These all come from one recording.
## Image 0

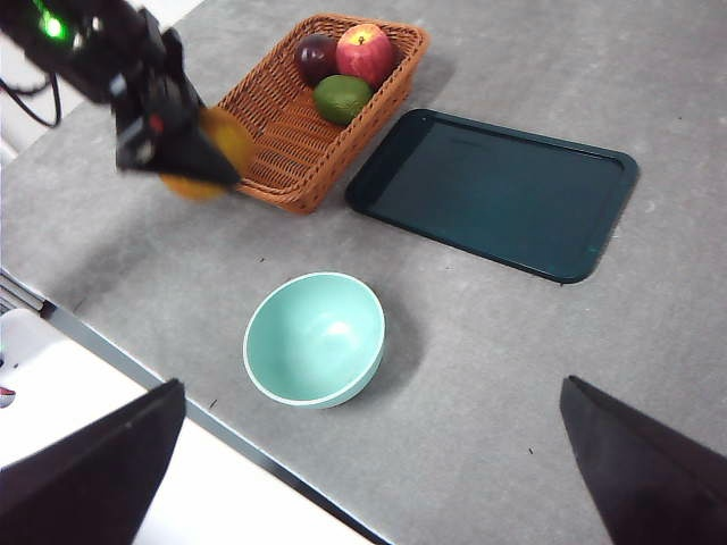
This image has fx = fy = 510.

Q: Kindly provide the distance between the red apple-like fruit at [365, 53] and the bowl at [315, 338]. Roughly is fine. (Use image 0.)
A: 336 millimetres.
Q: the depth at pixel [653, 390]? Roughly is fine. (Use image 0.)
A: 391 millimetres.
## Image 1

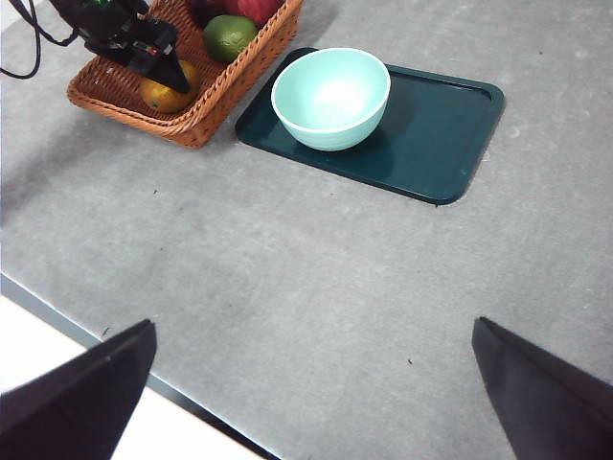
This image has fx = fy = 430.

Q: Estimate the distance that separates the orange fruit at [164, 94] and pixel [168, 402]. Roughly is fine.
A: 328 millimetres.
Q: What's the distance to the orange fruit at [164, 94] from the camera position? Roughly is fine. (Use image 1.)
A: 491 millimetres.
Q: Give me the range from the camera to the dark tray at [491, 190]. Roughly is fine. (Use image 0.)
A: 527 millimetres.
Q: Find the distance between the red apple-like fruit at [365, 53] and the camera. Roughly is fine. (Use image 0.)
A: 588 millimetres.
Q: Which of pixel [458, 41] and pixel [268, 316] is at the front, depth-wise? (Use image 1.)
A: Pixel [268, 316].
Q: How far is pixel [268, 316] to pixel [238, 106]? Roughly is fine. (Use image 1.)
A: 277 millimetres.
